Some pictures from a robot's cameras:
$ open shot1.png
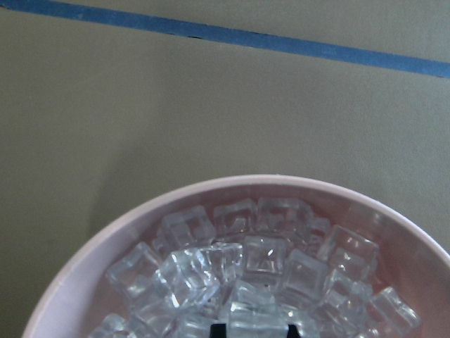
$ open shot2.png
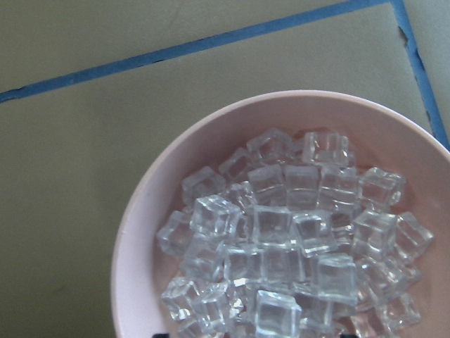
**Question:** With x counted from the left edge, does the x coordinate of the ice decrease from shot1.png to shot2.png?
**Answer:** yes

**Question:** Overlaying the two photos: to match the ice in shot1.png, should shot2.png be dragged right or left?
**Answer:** right

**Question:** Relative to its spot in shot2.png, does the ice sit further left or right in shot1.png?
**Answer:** right

